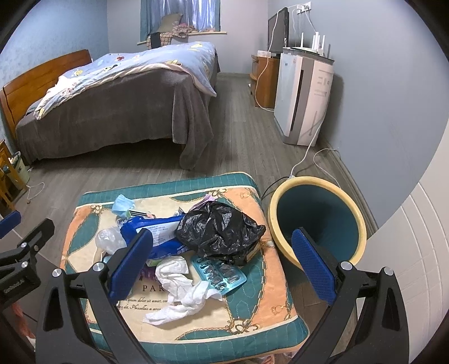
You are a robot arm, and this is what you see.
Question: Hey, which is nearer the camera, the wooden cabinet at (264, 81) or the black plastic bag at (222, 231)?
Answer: The black plastic bag

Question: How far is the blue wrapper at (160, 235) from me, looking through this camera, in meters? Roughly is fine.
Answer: 0.25 m

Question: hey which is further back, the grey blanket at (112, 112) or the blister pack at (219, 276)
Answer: The grey blanket

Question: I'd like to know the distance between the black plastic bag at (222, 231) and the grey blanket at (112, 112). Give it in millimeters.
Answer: 801 mm

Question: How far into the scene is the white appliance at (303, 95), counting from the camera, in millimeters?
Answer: 780 mm

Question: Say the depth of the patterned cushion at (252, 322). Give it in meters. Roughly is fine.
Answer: 0.20 m

